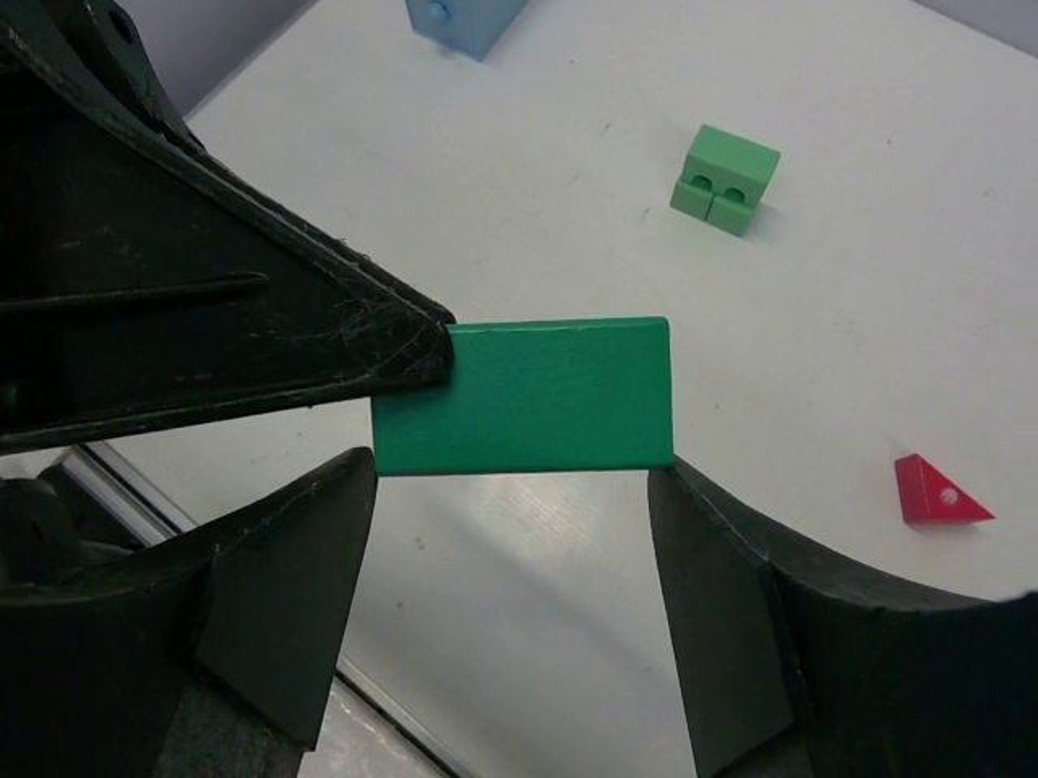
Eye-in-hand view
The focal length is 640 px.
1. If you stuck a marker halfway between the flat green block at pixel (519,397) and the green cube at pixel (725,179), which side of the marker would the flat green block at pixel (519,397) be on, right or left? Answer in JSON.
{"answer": "left"}
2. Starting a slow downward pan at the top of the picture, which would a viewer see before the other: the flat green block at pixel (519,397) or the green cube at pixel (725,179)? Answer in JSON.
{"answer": "the green cube"}
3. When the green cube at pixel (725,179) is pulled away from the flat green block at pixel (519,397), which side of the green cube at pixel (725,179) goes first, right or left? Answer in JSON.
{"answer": "right"}
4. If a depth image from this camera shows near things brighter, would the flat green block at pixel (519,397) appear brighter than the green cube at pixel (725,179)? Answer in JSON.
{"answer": "yes"}
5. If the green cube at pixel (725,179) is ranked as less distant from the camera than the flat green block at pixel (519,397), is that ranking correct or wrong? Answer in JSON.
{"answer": "wrong"}
